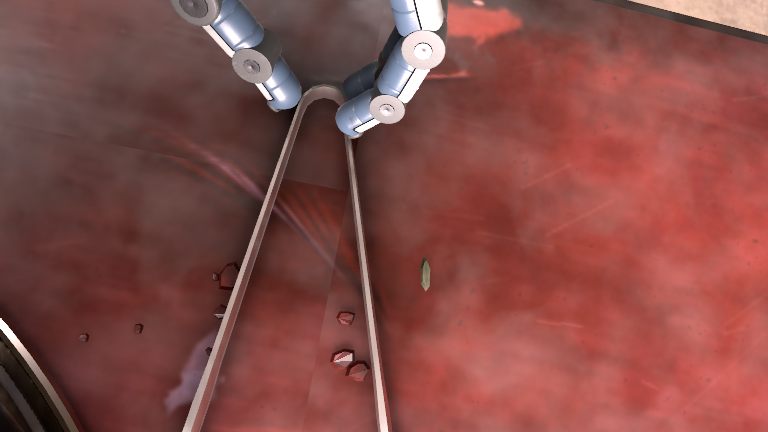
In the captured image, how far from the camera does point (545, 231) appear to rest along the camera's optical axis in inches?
10.56

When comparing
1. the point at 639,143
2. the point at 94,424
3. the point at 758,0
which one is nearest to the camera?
the point at 94,424

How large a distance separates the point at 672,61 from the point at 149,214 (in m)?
0.301

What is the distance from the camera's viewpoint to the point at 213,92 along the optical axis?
255 mm

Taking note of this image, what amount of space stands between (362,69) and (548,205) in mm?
123

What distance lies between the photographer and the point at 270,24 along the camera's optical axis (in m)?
0.263

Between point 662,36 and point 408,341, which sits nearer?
point 408,341

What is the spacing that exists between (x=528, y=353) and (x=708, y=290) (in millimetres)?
110

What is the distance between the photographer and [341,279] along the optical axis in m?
0.252

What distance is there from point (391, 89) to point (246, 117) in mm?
86

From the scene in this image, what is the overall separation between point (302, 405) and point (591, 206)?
0.185 m

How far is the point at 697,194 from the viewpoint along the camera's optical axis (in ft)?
0.926

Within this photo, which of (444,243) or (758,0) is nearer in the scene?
(444,243)

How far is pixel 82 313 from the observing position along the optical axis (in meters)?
0.235

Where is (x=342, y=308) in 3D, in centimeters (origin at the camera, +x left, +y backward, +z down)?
(2.1, -25.0, 4.6)

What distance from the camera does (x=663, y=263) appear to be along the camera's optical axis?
0.275 m

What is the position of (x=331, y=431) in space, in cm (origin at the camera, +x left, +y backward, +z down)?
(2.6, -24.3, 10.5)

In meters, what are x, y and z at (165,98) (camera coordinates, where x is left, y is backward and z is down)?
(0.110, -0.252, -0.059)

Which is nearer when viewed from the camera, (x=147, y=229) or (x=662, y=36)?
(x=147, y=229)

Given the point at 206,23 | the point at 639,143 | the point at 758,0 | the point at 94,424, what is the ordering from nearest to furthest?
the point at 206,23
the point at 94,424
the point at 639,143
the point at 758,0

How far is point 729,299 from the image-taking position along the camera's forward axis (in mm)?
277

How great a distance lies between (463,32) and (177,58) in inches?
6.02

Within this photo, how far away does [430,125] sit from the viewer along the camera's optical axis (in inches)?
10.53
